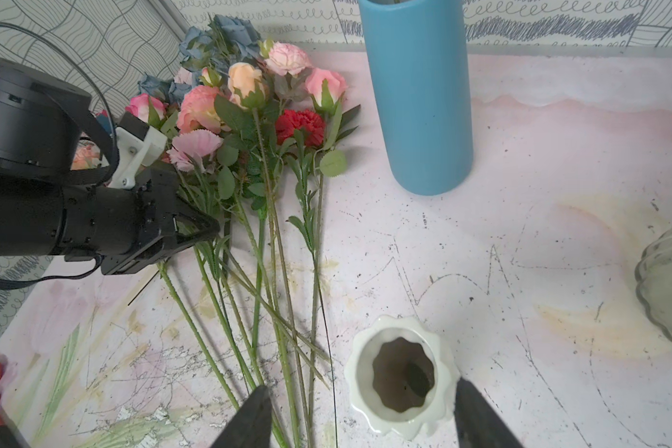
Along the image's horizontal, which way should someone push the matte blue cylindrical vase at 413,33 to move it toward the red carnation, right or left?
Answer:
left
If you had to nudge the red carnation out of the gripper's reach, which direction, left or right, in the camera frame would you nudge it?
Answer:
left
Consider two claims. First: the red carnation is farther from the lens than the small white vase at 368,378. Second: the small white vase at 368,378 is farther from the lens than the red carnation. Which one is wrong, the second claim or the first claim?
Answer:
the second claim
